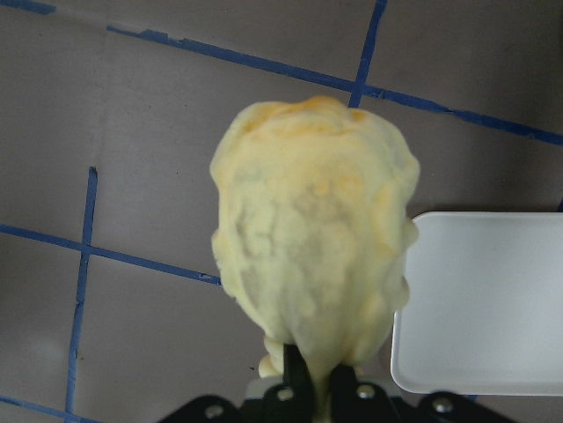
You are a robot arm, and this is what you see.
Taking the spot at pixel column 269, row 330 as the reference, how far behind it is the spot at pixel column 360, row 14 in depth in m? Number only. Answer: 0.23
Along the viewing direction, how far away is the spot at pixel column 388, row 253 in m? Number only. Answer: 0.14
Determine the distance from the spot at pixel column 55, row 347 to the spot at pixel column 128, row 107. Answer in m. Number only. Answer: 0.31
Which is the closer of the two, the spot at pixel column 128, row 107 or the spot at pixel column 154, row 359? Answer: spot at pixel column 128, row 107
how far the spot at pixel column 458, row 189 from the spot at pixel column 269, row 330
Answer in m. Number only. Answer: 0.33
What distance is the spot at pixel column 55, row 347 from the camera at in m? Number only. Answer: 0.50
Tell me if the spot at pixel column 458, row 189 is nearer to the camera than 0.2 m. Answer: No.
